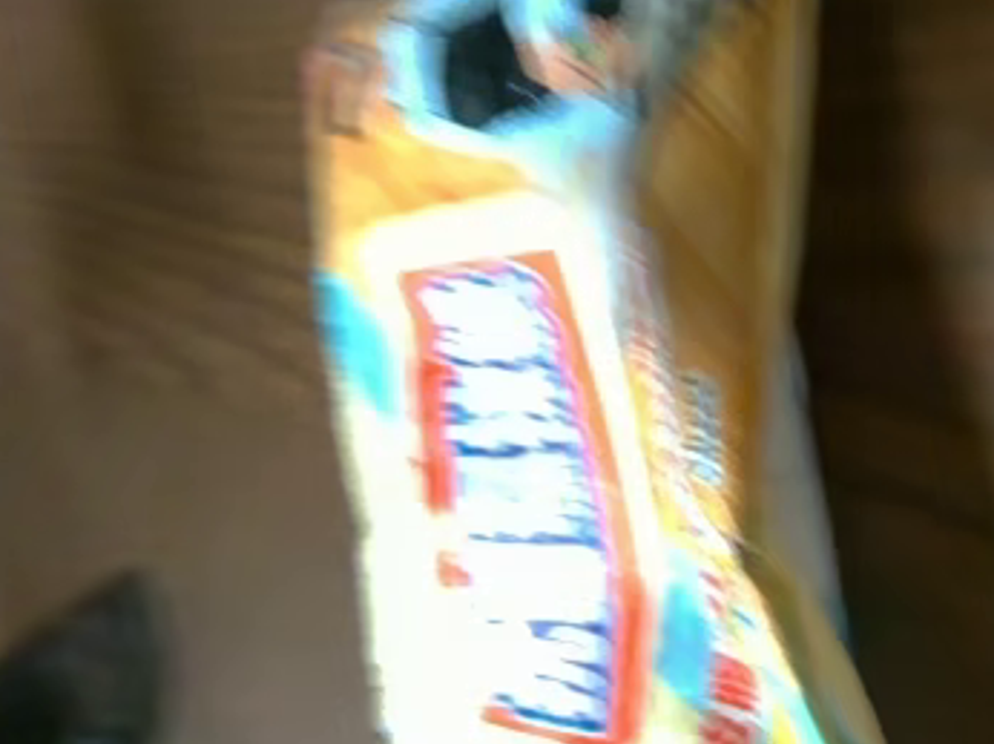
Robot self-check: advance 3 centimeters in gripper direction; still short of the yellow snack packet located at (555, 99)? Yes
